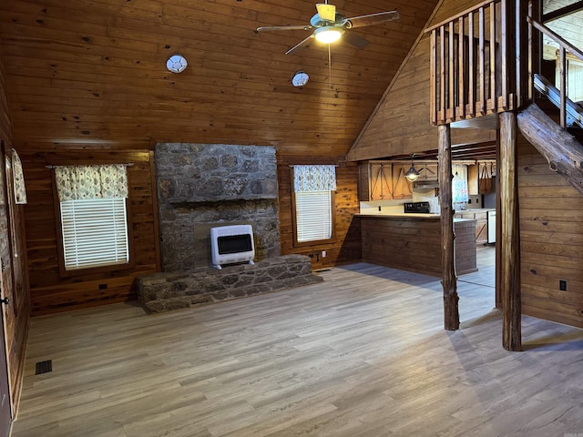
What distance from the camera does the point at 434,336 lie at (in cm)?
418

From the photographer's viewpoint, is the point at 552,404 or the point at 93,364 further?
the point at 93,364

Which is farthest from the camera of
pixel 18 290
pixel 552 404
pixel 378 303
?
pixel 378 303

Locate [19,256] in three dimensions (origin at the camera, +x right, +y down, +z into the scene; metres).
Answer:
(-3.54, 0.49, 5.11)

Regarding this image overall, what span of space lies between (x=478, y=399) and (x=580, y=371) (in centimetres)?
108

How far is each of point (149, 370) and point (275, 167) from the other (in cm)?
455

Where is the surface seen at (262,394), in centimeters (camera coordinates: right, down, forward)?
(-23, 141, 314)

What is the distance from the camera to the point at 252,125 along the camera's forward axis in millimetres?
6707

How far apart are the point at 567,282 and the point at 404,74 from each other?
13.4ft

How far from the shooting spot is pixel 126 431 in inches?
107

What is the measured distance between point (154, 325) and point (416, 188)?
6963mm

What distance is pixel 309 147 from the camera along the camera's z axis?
25.6 ft

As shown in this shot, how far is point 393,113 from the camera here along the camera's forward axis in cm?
692

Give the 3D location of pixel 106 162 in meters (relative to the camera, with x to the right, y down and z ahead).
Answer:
(-2.85, -0.86, 6.04)

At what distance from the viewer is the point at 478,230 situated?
962 centimetres

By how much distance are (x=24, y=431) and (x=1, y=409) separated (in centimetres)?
49

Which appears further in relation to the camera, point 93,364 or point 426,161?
point 426,161

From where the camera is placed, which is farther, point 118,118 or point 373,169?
point 373,169

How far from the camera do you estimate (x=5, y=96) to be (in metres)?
4.68

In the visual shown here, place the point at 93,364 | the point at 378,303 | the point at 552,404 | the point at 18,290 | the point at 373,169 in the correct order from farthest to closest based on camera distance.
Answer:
1. the point at 373,169
2. the point at 378,303
3. the point at 18,290
4. the point at 93,364
5. the point at 552,404

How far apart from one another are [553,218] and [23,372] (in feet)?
18.7

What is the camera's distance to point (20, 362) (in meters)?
3.78

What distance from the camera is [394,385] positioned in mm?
3164
